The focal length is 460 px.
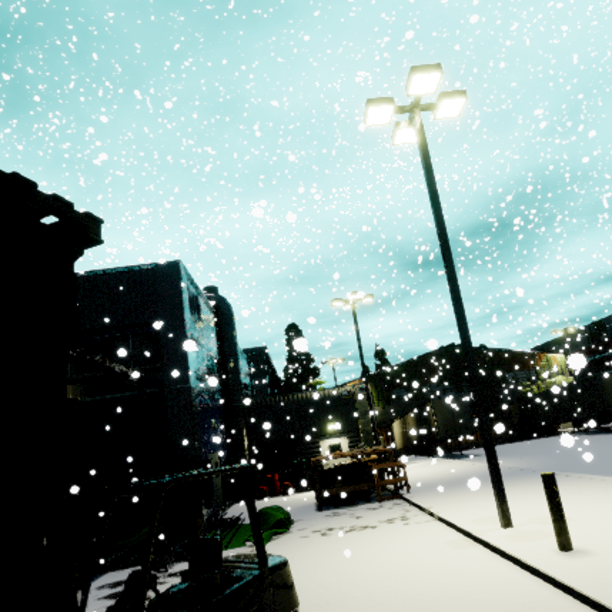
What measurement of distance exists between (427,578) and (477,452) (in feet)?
90.9

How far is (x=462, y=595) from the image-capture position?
5.92 m

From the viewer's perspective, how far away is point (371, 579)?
23.7ft

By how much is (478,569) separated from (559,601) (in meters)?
1.78

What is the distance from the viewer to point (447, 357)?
4651cm

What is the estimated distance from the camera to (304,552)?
32.4 feet

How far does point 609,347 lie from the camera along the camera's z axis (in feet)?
163

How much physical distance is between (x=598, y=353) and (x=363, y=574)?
54789 mm

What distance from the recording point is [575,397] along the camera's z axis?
3340 centimetres

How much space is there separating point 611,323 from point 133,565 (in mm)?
53548

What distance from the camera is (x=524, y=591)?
5718 millimetres

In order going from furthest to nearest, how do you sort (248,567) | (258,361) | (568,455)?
1. (258,361)
2. (568,455)
3. (248,567)

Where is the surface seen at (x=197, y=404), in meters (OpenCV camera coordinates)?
(-4.47, 4.19, 18.84)

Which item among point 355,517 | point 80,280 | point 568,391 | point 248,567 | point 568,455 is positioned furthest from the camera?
point 568,391

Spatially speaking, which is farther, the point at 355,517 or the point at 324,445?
the point at 324,445

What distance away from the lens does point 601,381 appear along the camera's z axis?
101 ft

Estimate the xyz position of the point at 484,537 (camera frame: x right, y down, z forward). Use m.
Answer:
(3.36, 4.40, 8.16)

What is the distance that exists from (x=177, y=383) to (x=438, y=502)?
1014 cm

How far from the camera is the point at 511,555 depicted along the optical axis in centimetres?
691

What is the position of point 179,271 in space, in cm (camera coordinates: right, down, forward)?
(-501, -122, 1849)

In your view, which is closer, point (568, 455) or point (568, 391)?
point (568, 455)

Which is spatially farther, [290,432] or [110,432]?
[290,432]

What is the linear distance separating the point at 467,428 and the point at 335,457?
17.3 meters
